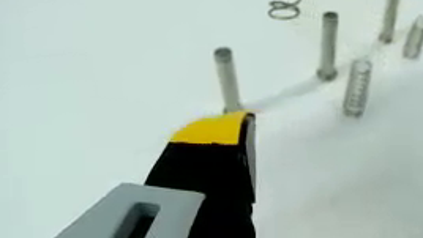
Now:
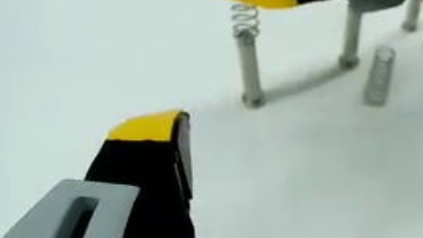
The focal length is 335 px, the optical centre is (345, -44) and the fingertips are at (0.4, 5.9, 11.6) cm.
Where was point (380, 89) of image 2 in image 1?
[357, 99]
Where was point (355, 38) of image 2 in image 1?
[332, 51]
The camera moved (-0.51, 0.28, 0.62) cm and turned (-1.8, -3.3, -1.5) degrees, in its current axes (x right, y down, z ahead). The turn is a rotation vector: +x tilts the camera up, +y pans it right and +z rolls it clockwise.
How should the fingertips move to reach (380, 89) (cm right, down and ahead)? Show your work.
Match in image 1: (357, 99)
Lens distortion: too large to triangulate
Depth by eye: about 22.3 cm
Right of the camera: about 2.4 cm
Down from the camera: about 9.4 cm
From the fingertips = (right, down, depth) - fingertips = (2.4, 9.4, 22.3) - (0.4, 5.9, 11.6) = (2.0, 3.5, 10.7) cm
Between the fingers? no
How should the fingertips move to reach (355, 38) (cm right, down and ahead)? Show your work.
Match in image 1: (332, 51)
Lens distortion: small
Without the rotation = (332, 51) rotated by (1.8, 3.3, 1.5) degrees = (349, 40)
Disparity in x = 349 - 355 = -6 px, too small to triangulate
Depth by eye: about 24.2 cm
Right of the camera: about 0.7 cm
Down from the camera: about 6.1 cm
From the fingertips = (right, down, depth) - fingertips = (0.7, 6.1, 24.2) - (0.4, 5.9, 11.6) = (0.3, 0.2, 12.6) cm
Between the fingers? no
